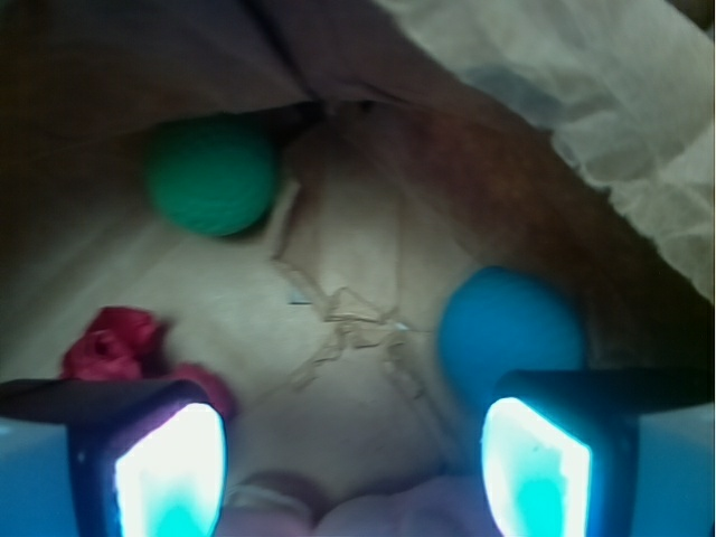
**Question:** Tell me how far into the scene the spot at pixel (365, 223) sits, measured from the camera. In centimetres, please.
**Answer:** Its depth is about 15.3 cm.

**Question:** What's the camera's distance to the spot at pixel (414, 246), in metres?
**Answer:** The depth is 0.151 m.

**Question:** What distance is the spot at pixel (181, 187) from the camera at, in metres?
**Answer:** The spot at pixel (181, 187) sits about 0.125 m away.

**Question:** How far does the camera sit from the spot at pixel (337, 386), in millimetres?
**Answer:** Roughly 141 mm from the viewpoint.

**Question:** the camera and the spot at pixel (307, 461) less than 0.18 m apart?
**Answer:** Yep.

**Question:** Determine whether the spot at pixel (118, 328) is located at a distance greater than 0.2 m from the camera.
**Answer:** Nope.

